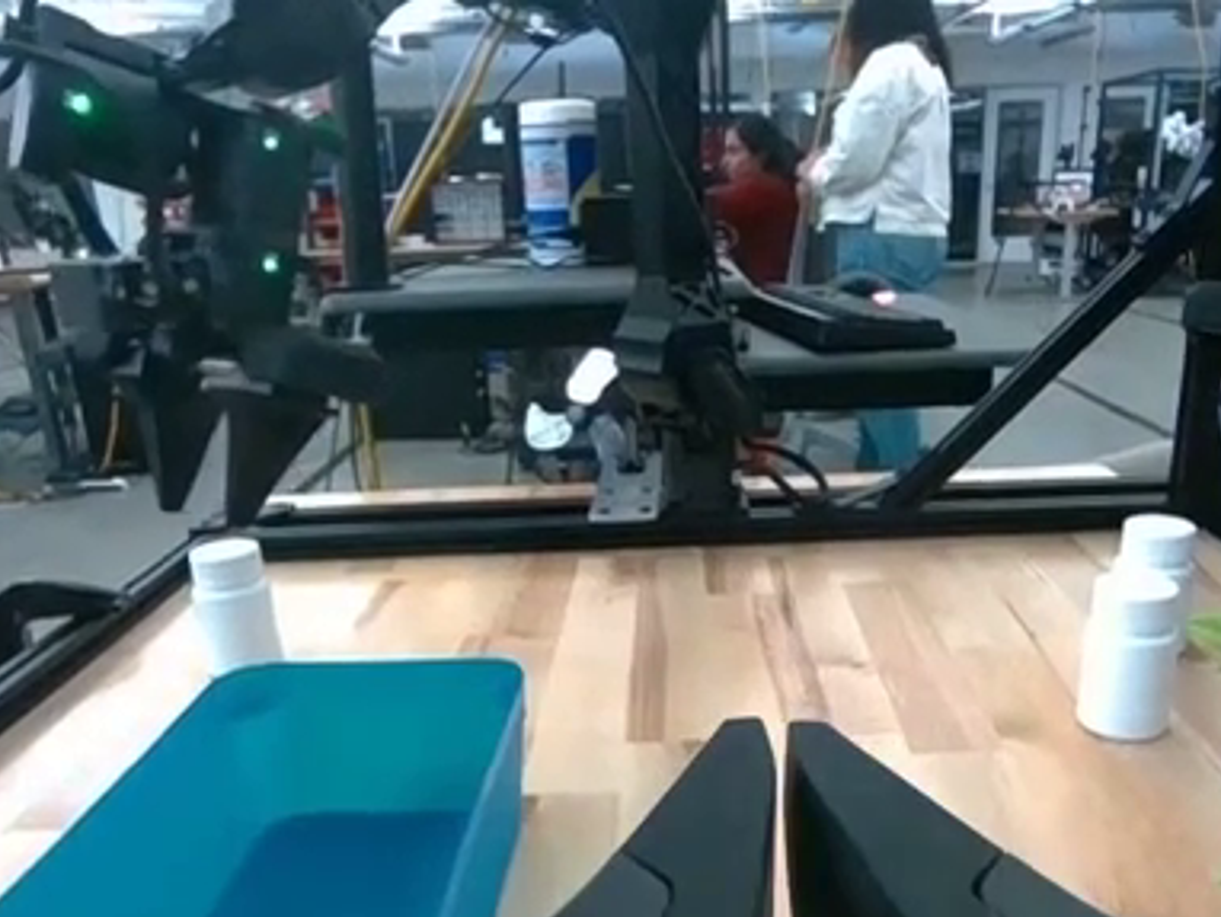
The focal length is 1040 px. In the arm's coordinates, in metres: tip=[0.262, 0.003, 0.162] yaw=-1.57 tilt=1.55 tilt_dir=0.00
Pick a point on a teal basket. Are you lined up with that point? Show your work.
Teal basket: pixel (286, 857)
Going straight down, the gripper lands: below the image
Error right in the image ≈ -0.186 m
Error up in the image ≈ 0.267 m
Image right, in the arm's axes = (cos(yaw), sin(yaw)) = (cos(-1.57), sin(-1.57)) = (0.001, -1.000)
Image up, in the arm's axes = (-sin(yaw), cos(yaw)) = (1.000, 0.001)
Move = error right × image right + error up × image up = -0.186 × (0.001, -1.000) + 0.267 × (1.000, 0.001) = (0.267, 0.186) m
New position = tip + move = (0.262, 0.003) + (0.267, 0.186) = (0.529, 0.189) m
Length of the move = √(0.267² + 0.186²) = 0.325 m
Lined up (within 0.02 m)? 0.325 ≥ 0.02, so no
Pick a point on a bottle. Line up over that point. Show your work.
Bottle: pixel (1133, 618)
Going straight down, the gripper lands: below the image
Error right in the image ≈ 0.193 m
Error up in the image ≈ 0.351 m
Image right, in the arm's axes = (cos(yaw), sin(yaw)) = (cos(-1.57), sin(-1.57)) = (0.001, -1.000)
Image up, in the arm's axes = (-sin(yaw), cos(yaw)) = (1.000, 0.001)
Move = error right × image right + error up × image up = 0.193 × (0.001, -1.000) + 0.351 × (1.000, 0.001) = (0.351, -0.193) m
New position = tip + move = (0.262, 0.003) + (0.351, -0.193) = (0.613, -0.190) m
Length of the move = √(0.351² + (-0.193)²) = 0.401 m
Lined up before the move (within 0.02 m)? 0.401 ≥ 0.02, so no
